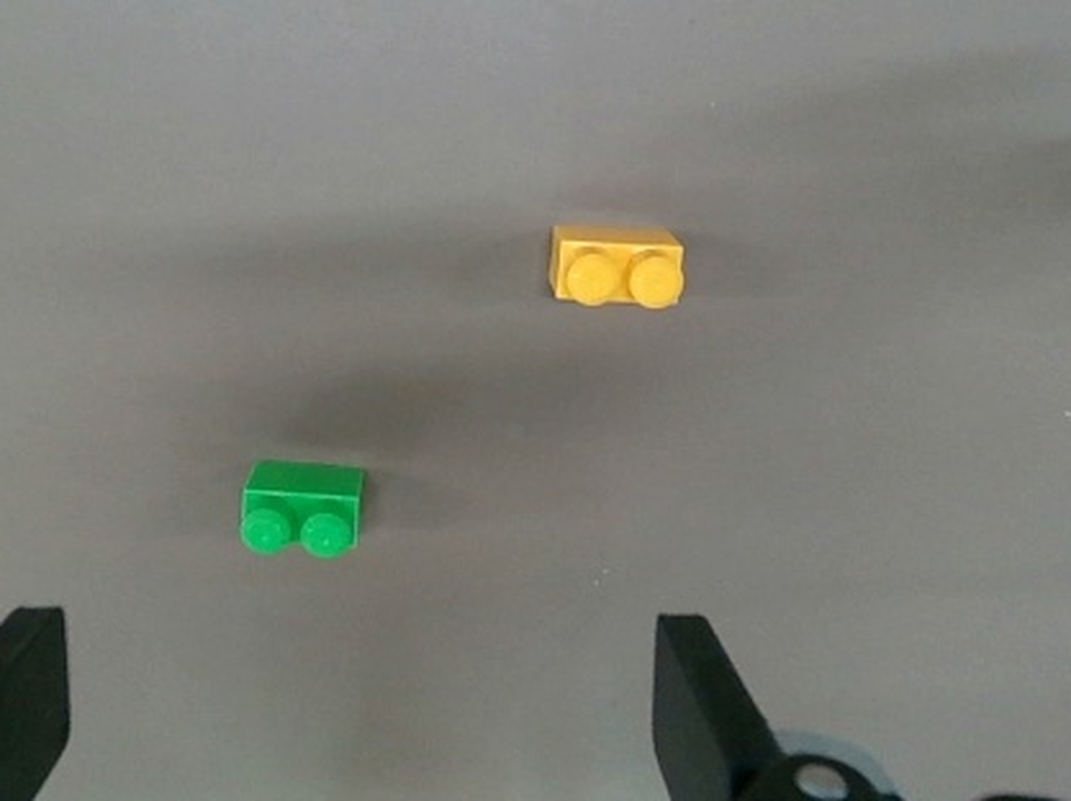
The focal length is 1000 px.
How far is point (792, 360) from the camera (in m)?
0.551
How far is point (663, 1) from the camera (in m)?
0.505
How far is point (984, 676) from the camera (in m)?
0.600
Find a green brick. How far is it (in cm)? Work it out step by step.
Position in the image: (299, 512)
Endpoints: (241, 504), (361, 514)
Size in the image = √((361 - 241)² + (514 - 504)²) = 120 px
Physical size ≈ 6.4 cm
Distance from the camera = focal length · physical size / size in the image = 1000 · 6.4 / 120 = 53.3 cm
